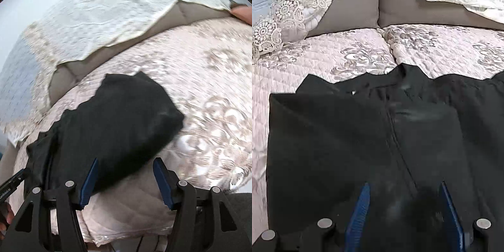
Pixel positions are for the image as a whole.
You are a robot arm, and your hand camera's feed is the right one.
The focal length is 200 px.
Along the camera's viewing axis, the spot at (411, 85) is twenty-seven centimetres out.
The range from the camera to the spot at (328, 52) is thirty-nine centimetres.
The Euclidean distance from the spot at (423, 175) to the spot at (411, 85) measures fifteen centimetres.
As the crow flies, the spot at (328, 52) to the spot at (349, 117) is twenty-six centimetres.
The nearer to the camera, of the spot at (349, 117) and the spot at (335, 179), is the spot at (335, 179).
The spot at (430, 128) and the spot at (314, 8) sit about forty centimetres from each other.
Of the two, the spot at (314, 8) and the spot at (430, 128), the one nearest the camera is the spot at (430, 128).
